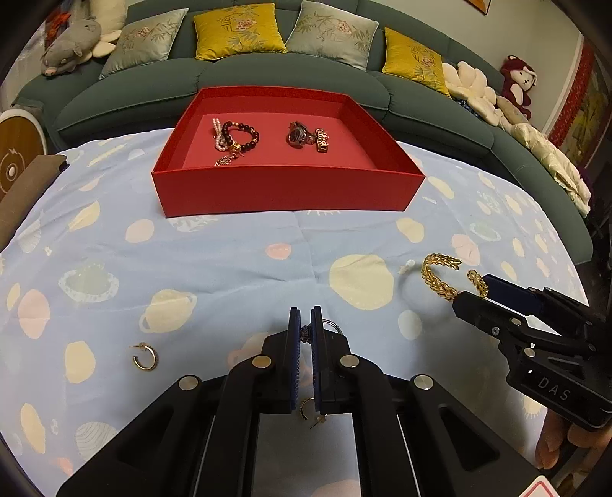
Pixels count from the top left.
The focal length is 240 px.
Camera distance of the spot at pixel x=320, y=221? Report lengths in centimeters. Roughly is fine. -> 21 cm.
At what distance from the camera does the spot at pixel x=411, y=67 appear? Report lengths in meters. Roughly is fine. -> 0.85 m.
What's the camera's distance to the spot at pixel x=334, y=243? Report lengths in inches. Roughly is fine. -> 8 in.
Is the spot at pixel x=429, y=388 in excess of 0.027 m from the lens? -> Yes.
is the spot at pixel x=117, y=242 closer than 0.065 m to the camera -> No.
